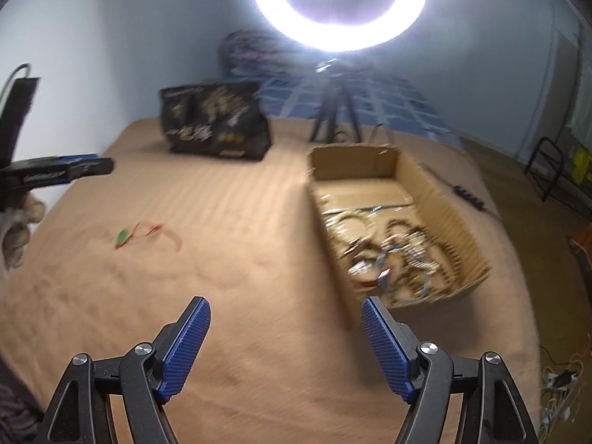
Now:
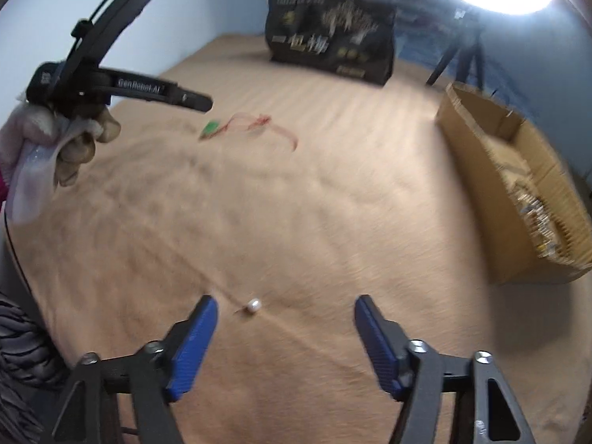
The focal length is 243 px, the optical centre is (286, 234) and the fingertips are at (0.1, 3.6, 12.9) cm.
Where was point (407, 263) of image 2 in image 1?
[263, 330]
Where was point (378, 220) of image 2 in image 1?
[239, 300]
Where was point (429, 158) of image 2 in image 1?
[291, 229]
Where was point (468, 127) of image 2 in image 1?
[316, 191]
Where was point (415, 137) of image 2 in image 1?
[281, 210]
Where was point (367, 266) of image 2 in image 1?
[230, 337]
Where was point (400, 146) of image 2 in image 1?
[264, 225]
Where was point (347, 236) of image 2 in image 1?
[216, 317]
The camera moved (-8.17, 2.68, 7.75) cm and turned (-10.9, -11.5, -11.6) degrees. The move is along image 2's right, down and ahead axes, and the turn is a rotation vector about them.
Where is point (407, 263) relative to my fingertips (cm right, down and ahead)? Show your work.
Same point in image 1: (263, 330)
Lens distortion: too large to triangulate
Depth ≈ 16.5 cm
Right of the camera ≈ 9.1 cm
Down from the camera ≈ 2.2 cm
Offset = (right, down, depth) − fingertips = (9.1, 2.2, 16.5) − (0.1, 3.6, 12.9) = (9.0, -1.4, 3.6) cm
If I closed now, would that point be between the fingertips? no
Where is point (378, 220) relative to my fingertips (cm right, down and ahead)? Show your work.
Same point in image 1: (239, 300)
Lens distortion: too large to triangulate
Depth ≈ 18.6 cm
Right of the camera ≈ 7.5 cm
Down from the camera ≈ -1.2 cm
Offset = (right, down, depth) − fingertips = (7.5, -1.2, 18.6) − (0.1, 3.6, 12.9) = (7.4, -4.8, 5.7) cm
If I closed now, would that point be between the fingertips? no
